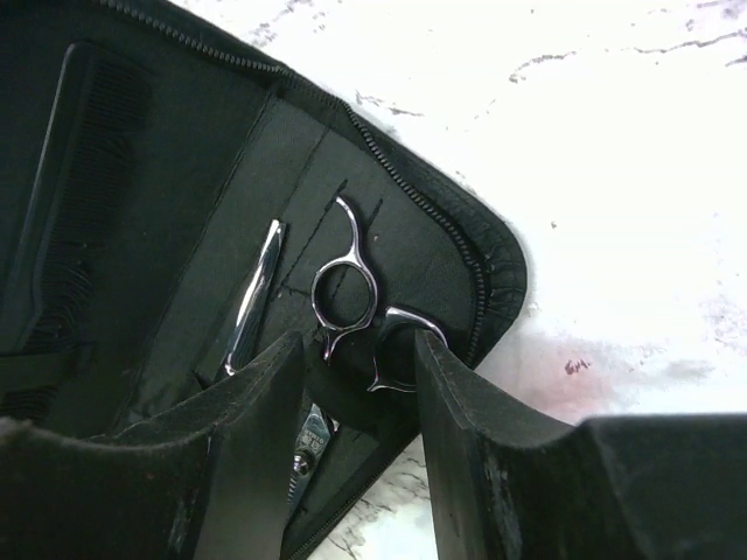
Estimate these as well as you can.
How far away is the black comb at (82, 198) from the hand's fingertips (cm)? About 10 cm.
